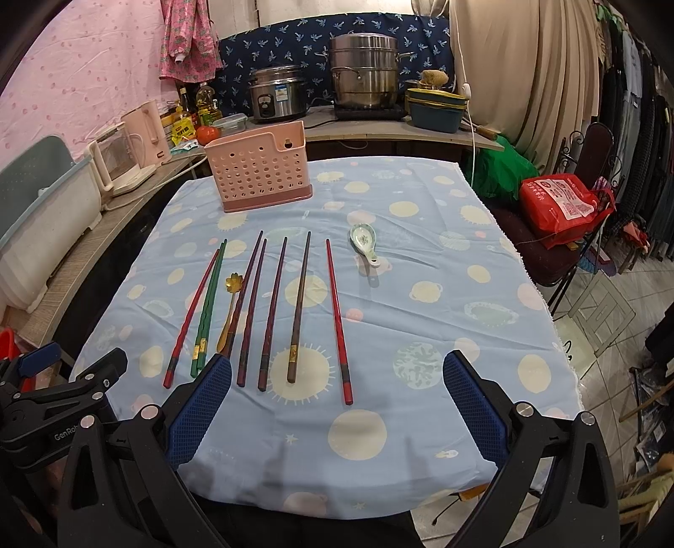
* **measured depth of pixel (152, 113):** 520 mm.
* **measured depth of pixel (246, 235):** 417 mm.
* **measured depth of pixel (143, 151):** 590 mm.
* **measured depth of pixel (412, 496):** 156 mm.
* **measured depth of pixel (384, 282):** 320 mm.
